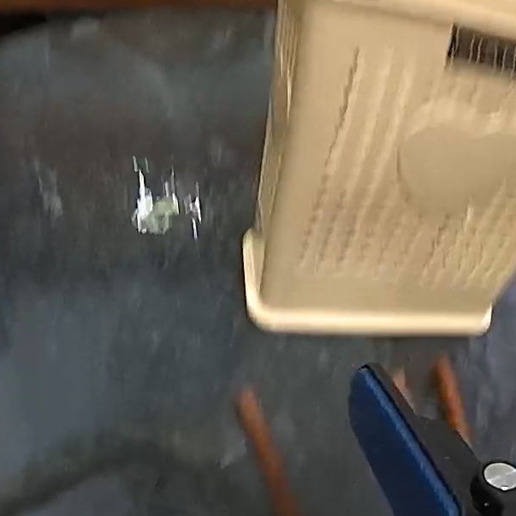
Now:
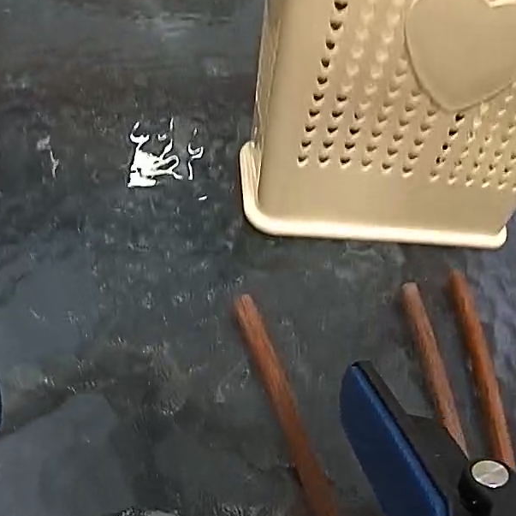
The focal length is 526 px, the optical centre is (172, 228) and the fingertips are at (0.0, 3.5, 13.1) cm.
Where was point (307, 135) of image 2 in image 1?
[307, 239]
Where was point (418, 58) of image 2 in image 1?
[409, 172]
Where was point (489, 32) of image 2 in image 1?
[478, 147]
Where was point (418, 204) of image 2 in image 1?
[408, 293]
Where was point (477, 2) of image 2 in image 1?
[469, 120]
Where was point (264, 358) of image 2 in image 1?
[263, 448]
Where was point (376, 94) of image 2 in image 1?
[371, 203]
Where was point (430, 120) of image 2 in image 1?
[420, 222]
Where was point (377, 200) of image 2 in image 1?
[370, 292]
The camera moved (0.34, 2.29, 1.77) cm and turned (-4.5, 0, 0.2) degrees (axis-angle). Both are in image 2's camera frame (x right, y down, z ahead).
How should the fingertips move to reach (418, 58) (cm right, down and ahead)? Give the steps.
Match in image 1: (409, 172)
Lens distortion: too large to triangulate
Depth ≈ 15.5 cm
Right of the camera ≈ 8.2 cm
Down from the camera ≈ -5.6 cm
Offset = (right, down, depth) - fingertips = (8.2, -5.6, 15.5) - (0.0, 3.5, 13.1) = (8.2, -9.1, 2.4) cm
Would closing now pinch that exact spot? no
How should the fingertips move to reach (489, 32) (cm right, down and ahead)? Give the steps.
Match in image 1: (478, 147)
Lens distortion: too large to triangulate
Depth ≈ 14.4 cm
Right of the camera ≈ 10.6 cm
Down from the camera ≈ -6.5 cm
Offset = (right, down, depth) - fingertips = (10.6, -6.5, 14.4) - (0.0, 3.5, 13.1) = (10.6, -10.0, 1.3) cm
Would closing now pinch that exact spot? no
